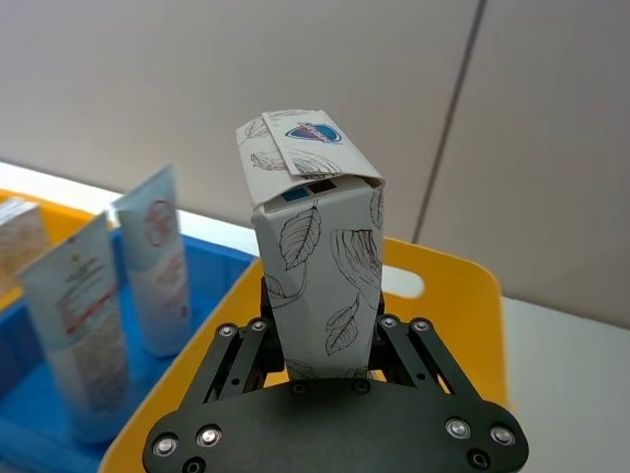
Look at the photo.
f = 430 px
Query: Range to point (125, 401)?
(A) 118.3 centimetres
(B) 50.6 centimetres
(C) 77.4 centimetres
(D) 33.1 centimetres
Result: D
Query: If I'm looking through this camera, how far away is point (262, 149)?
(A) 12.7 centimetres
(B) 4.1 centimetres
(C) 7.2 centimetres
(D) 2.3 centimetres
Result: A
Query: Verify: point (146, 188) has smaller depth from the camera than point (364, 58).
(A) Yes
(B) No
Result: A
Query: Work out how far point (125, 401) is from point (492, 116).
(A) 78.0 centimetres
(B) 43.9 centimetres
Result: B
Query: Distance of point (492, 116) from the lens?
(A) 45.5 centimetres
(B) 12.5 centimetres
(C) 19.3 centimetres
(D) 29.6 centimetres
Result: A
